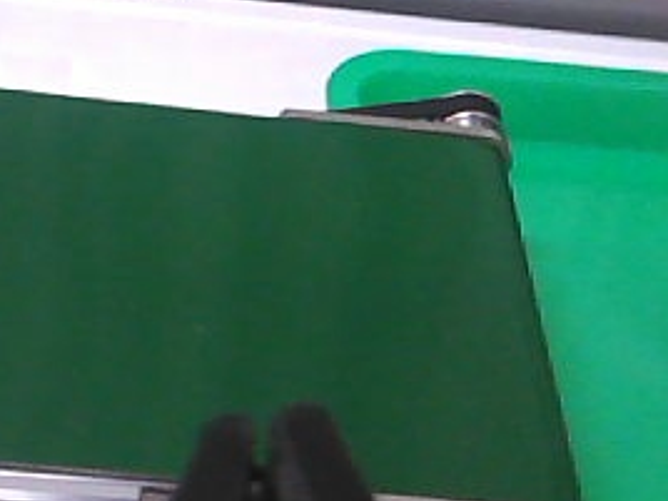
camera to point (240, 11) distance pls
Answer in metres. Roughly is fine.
0.58 metres
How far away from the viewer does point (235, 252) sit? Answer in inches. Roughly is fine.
14 inches
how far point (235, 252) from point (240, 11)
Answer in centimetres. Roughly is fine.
25 centimetres
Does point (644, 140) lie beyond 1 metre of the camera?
no
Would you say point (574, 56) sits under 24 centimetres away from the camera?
no
